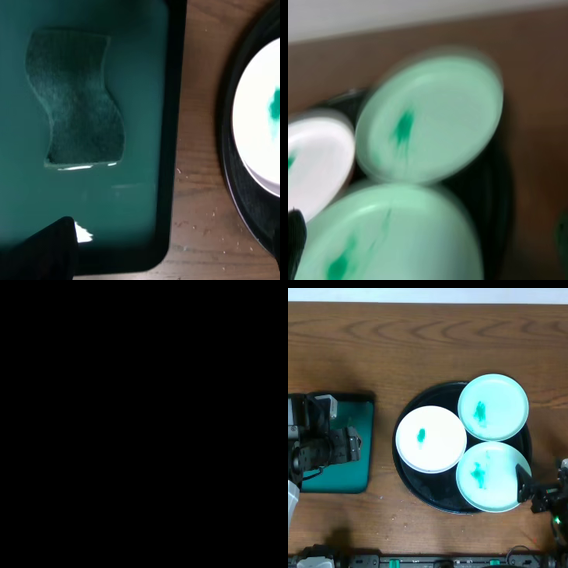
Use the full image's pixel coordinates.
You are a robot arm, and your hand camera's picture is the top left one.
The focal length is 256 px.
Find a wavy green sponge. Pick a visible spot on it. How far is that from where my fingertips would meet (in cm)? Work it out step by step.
Where the fingertips would meet: at (173, 231), depth ≈ 9.5 cm
Wavy green sponge: at (80, 99), depth ≈ 23.5 cm
Forward = object depth - fingertip depth = 23.5 - 9.5 = 14.0 cm
Right of the fingertips ≈ -8.7 cm
Down from the fingertips ≈ -7.3 cm
Total distance = sqrt(forward^2 + right^2 + down^2) = sqrt(14.0^2 + (-8.7)^2 + (-7.3)^2) = 18.0 cm
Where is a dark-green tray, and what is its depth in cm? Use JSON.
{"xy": [139, 118], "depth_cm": 25.4}
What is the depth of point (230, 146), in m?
0.273
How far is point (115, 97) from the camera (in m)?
0.246
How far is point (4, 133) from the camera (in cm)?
22.5
